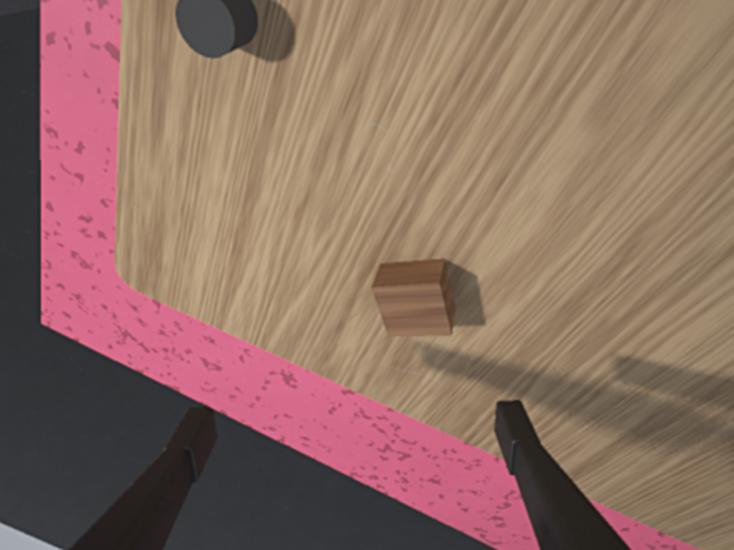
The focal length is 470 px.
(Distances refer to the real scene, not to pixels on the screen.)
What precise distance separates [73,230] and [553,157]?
0.258 meters

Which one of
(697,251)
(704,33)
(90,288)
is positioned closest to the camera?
(704,33)

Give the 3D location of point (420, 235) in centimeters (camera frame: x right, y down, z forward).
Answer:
(2.4, -1.8, 21.1)

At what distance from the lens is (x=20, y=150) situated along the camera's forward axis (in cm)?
125.2

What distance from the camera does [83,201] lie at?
10.05 inches

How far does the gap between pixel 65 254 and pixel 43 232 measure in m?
0.017

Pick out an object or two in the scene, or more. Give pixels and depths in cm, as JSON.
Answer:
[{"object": "cap", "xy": [215, 18], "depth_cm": 15.6}, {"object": "block", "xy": [414, 298], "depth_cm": 21.1}]

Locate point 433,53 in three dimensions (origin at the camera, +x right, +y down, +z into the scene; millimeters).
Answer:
(24, -79, 162)

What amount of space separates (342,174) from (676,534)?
31.9 centimetres

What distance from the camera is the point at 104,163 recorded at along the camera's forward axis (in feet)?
0.770

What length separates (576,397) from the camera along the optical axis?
251mm

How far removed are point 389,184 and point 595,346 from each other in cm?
12.8

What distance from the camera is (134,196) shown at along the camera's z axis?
24.2cm

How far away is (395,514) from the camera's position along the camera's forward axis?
6.553 feet

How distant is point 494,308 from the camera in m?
0.227

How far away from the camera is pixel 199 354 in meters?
0.317

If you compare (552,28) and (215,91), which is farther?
(215,91)
